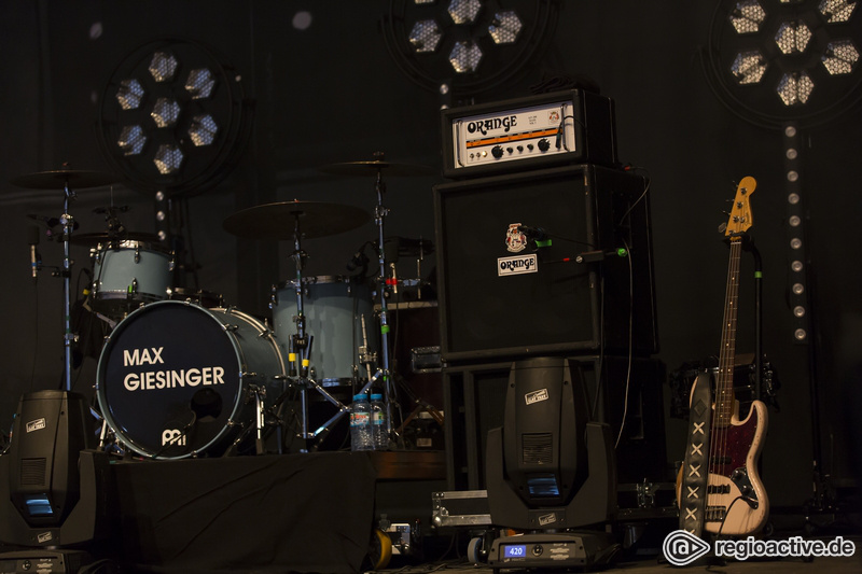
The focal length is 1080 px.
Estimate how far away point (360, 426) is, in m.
4.887
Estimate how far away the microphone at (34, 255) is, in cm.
577.0
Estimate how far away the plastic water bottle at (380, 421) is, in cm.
493.0
